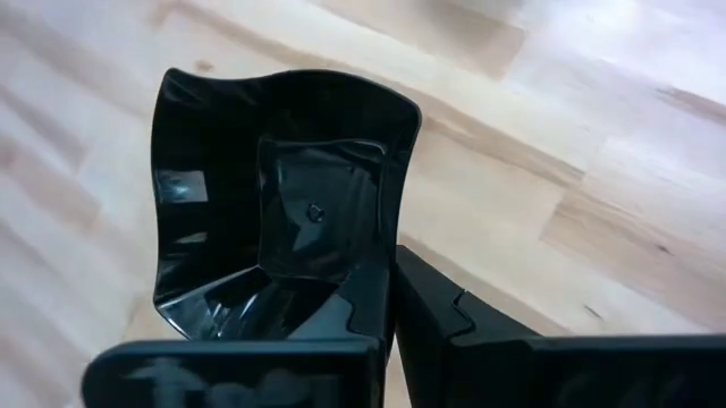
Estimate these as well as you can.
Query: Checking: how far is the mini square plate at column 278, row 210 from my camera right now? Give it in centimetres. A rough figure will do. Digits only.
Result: 14
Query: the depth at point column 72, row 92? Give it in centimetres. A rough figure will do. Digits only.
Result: 39
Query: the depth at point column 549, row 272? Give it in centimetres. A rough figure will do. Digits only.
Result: 25
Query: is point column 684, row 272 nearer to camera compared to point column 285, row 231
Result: Nope.
